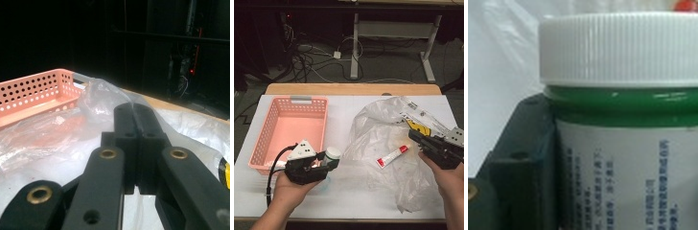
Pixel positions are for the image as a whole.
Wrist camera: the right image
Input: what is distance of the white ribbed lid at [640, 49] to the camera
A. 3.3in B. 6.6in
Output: A. 3.3in
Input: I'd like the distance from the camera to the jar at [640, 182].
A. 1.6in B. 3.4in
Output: B. 3.4in
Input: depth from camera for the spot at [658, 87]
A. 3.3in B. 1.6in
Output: A. 3.3in
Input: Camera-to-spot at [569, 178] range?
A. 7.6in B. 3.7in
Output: B. 3.7in
